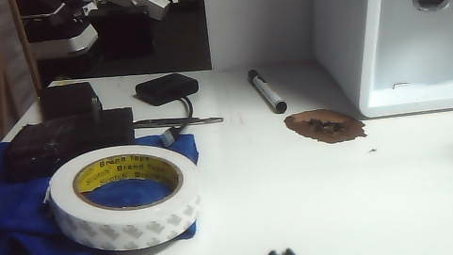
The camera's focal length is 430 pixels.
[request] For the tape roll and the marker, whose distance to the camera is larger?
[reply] The marker
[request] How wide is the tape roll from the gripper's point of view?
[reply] Roughly 4.4 inches
